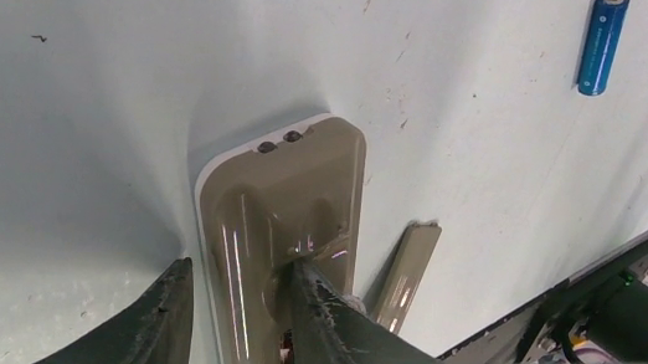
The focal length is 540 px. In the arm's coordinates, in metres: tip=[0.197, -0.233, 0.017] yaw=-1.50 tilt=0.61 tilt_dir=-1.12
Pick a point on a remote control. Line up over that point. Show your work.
Remote control: pixel (294, 185)
Going straight down, the gripper lands at: (241, 271)
Offset right in the image ≈ 0.012 m
Offset up in the image ≈ 0.028 m
Image right, in the arm's axes = (cos(yaw), sin(yaw)) = (cos(-1.50), sin(-1.50)) = (0.071, -0.997)
Image up, in the arm's axes = (-sin(yaw), cos(yaw)) = (0.997, 0.071)
Move = offset right * image right + offset up * image up = 0.012 * (0.071, -0.997) + 0.028 * (0.997, 0.071) = (0.029, -0.010) m
Goal = tip + move = (0.197, -0.233) + (0.029, -0.010) = (0.226, -0.243) m
Distance to move = sqrt(0.029^2 + (-0.010)^2) = 0.031 m
Lined up already (within 0.02 m)? 0.031 >= 0.02, so no
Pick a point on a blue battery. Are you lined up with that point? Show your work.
Blue battery: pixel (603, 44)
Going straight down, the gripper lands at: (241, 271)
Offset right in the image ≈ 0.170 m
Offset up in the image ≈ 0.029 m
Image right, in the arm's axes = (cos(yaw), sin(yaw)) = (cos(-1.50), sin(-1.50)) = (0.071, -0.997)
Image up, in the arm's axes = (-sin(yaw), cos(yaw)) = (0.997, 0.071)
Move = offset right * image right + offset up * image up = 0.170 * (0.071, -0.997) + 0.029 * (0.997, 0.071) = (0.041, -0.167) m
Goal = tip + move = (0.197, -0.233) + (0.041, -0.167) = (0.238, -0.400) m
Distance to move = sqrt(0.041^2 + (-0.167)^2) = 0.172 m
Lined up (within 0.02 m)? 0.172 >= 0.02, so no
